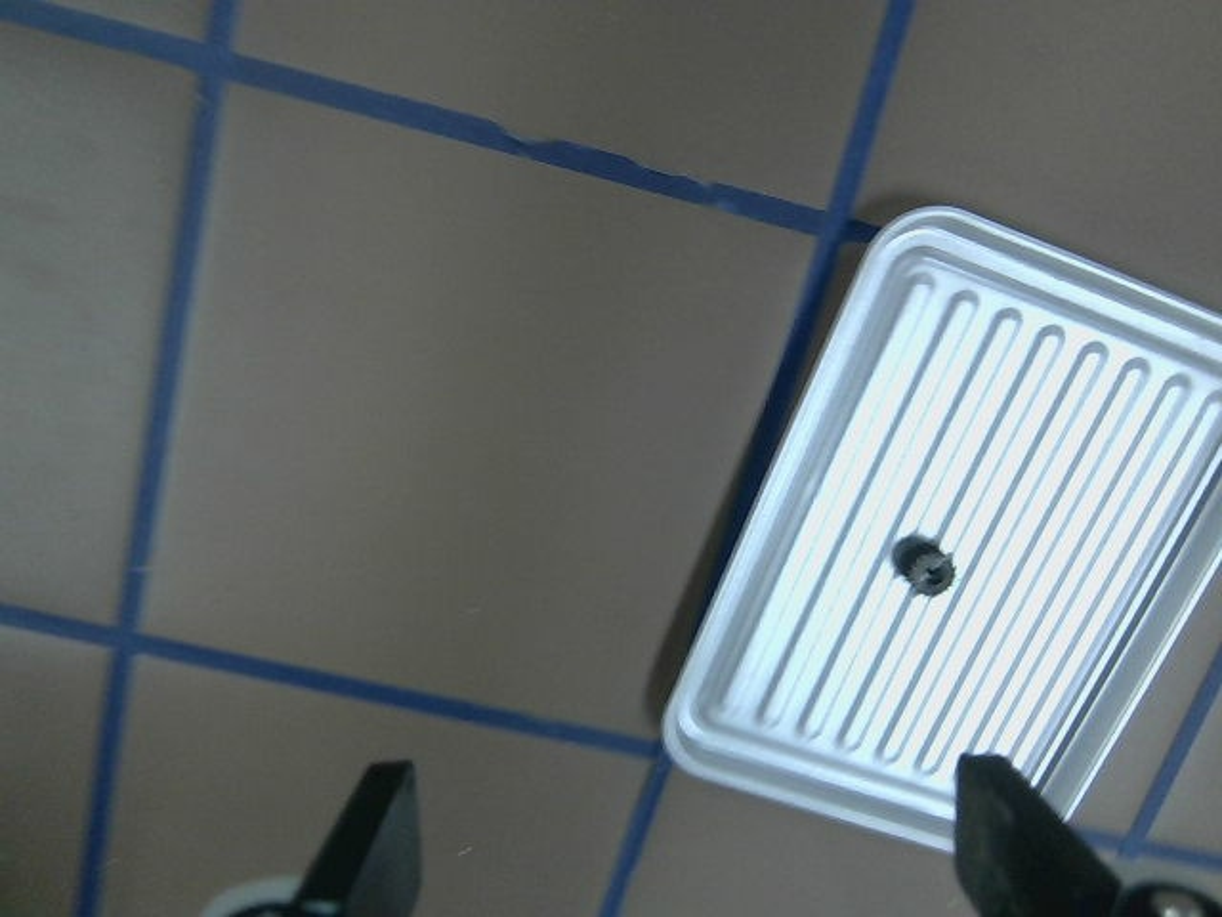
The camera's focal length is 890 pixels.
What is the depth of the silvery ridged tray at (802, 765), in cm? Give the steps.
True size: about 26.0 cm
Edges: (859, 825), (1104, 269)
Size in pixels = sqrt((1104 - 859)^2 + (825 - 269)^2) = 608 px
Distance from the camera = focal length * true size / size in pixels = 890 * 26.0 / 608 = 38.1 cm
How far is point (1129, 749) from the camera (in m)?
0.41
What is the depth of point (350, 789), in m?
0.39
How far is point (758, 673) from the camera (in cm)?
38.4
